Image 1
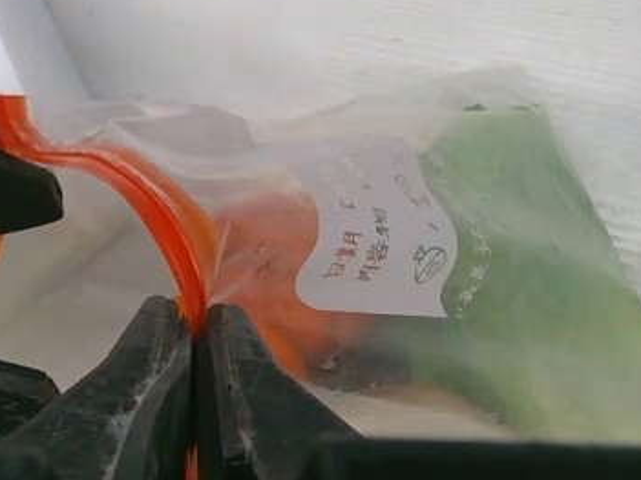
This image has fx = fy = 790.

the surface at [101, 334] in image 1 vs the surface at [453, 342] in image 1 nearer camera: the surface at [453, 342] in image 1
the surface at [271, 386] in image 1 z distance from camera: 10.0 cm
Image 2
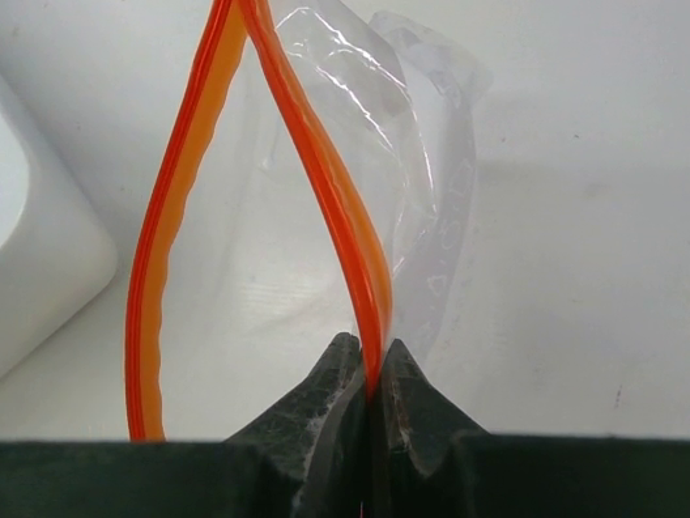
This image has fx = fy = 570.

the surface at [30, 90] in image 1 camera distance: 31.0 cm
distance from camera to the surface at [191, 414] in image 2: 40.2 cm
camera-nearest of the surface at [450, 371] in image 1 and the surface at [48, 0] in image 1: the surface at [450, 371] in image 1
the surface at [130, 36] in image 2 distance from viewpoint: 49.2 cm
